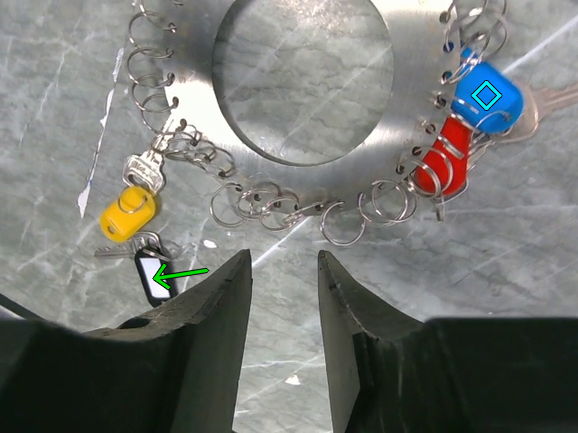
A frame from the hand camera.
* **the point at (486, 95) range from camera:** 15.1 cm
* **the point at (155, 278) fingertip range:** 11.6 cm
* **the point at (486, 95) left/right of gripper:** right
